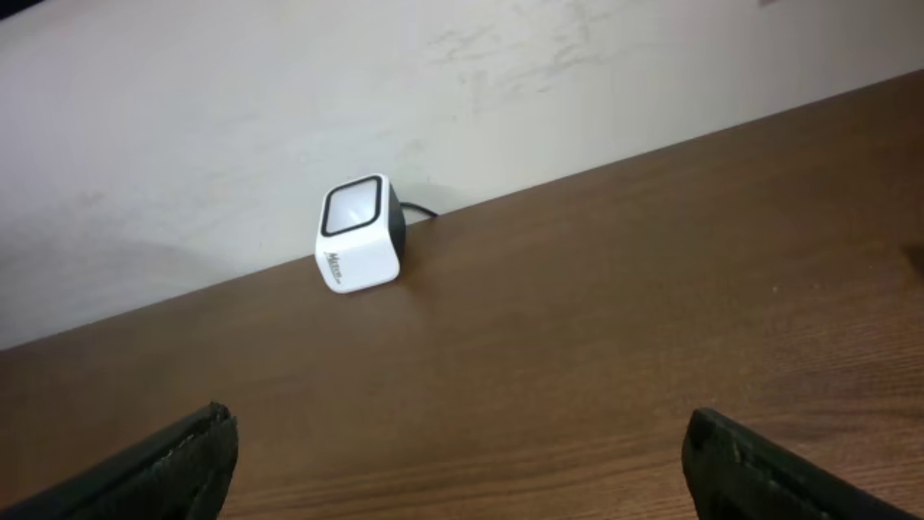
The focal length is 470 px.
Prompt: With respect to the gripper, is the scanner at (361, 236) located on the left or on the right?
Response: left

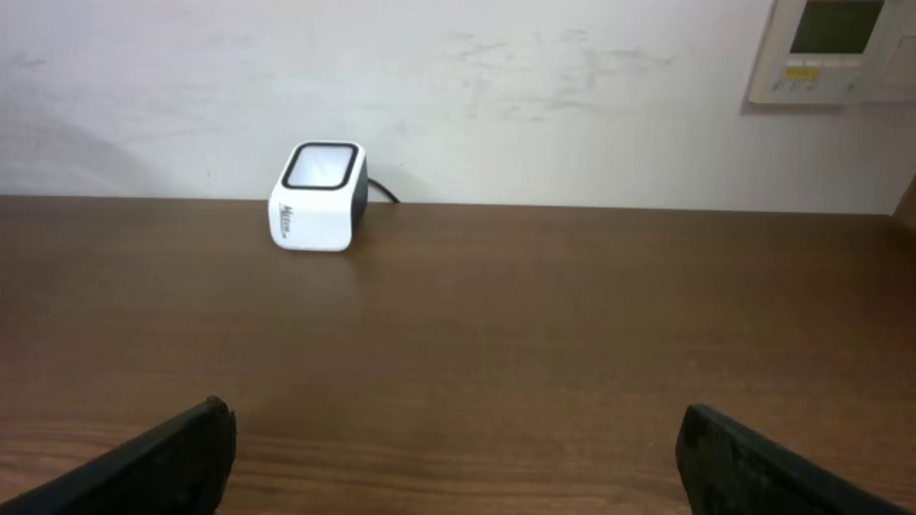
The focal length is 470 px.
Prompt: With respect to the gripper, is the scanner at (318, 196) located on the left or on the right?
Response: left

